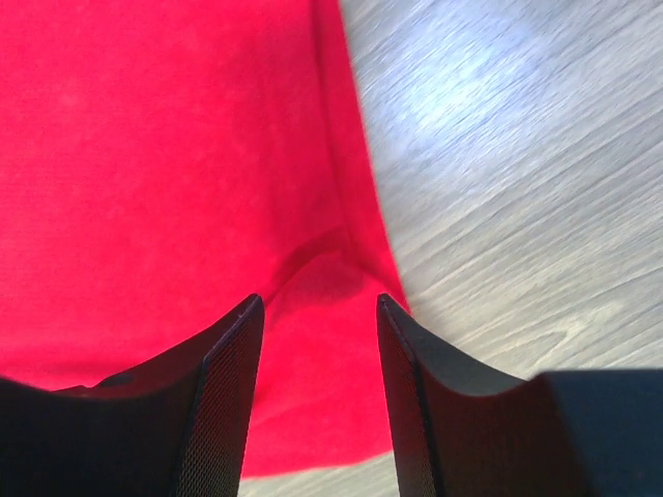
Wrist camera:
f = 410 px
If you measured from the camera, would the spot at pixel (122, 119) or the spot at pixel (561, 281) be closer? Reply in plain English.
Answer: It's the spot at pixel (122, 119).
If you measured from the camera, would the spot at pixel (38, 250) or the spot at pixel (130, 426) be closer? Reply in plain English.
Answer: It's the spot at pixel (130, 426).
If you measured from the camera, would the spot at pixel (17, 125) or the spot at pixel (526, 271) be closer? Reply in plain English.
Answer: It's the spot at pixel (17, 125).
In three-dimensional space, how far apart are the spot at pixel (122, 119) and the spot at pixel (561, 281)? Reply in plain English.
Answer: Just about 192 millimeters.
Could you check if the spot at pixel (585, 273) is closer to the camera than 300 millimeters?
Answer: Yes.
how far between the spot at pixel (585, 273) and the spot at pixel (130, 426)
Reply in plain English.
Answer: That's roughly 192 millimeters.
